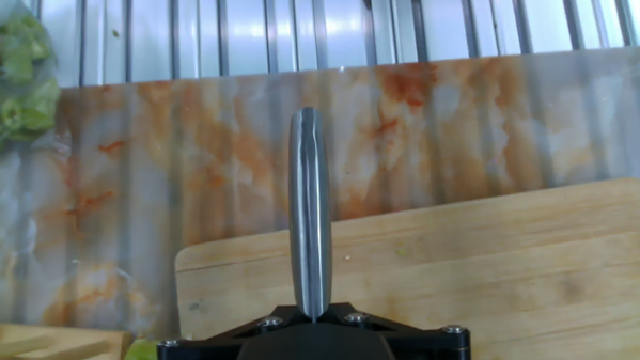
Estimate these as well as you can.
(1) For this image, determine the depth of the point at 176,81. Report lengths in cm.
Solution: Close to 39.6 cm.
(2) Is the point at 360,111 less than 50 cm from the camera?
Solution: Yes
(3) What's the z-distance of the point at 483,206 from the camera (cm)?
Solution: Close to 34.5 cm.
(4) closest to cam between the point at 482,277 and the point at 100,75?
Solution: the point at 482,277
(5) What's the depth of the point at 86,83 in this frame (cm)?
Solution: Its depth is about 40.1 cm.
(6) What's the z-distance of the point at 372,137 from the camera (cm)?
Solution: About 37.8 cm from the camera.
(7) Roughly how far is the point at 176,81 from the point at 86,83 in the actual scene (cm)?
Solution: The distance is about 7.6 cm.
